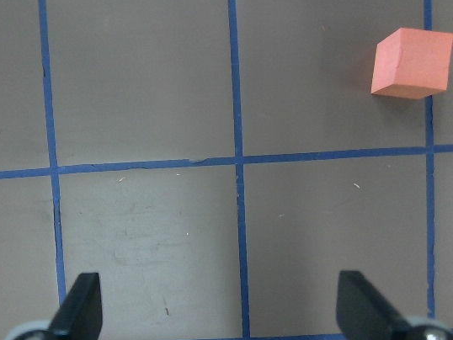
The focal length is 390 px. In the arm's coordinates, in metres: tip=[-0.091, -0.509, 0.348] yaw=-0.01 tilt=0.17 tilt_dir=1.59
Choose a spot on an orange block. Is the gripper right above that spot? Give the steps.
Orange block: pixel (413, 59)
Going straight down, the gripper lands at: (207, 204)
Offset right in the picture ≈ 0.226 m
Offset up in the picture ≈ 0.162 m
Picture right, in the arm's axes = (cos(yaw), sin(yaw)) = (cos(-0.01), sin(-0.01)) = (1.000, -0.010)
Picture up, in the arm's axes = (-sin(yaw), cos(yaw)) = (0.010, 1.000)
Move = offset right × picture right + offset up × picture up = 0.226 × (1.000, -0.010) + 0.162 × (0.010, 1.000) = (0.228, 0.160) m
Goal = tip + move = (-0.091, -0.509) + (0.228, 0.160) = (0.137, -0.349) m
Distance to move = √(0.228² + 0.160²) = 0.279 m
Lined up (within 0.02 m)? 0.279 ≥ 0.02, so no
